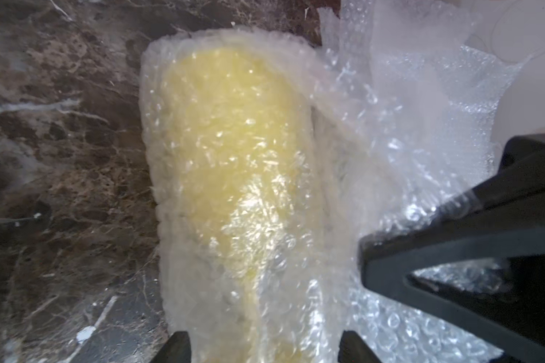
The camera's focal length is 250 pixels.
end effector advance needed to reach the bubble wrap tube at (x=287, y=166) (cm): 5.8
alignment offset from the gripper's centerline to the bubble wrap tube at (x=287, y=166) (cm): 1.2 to the right; 4.9 up
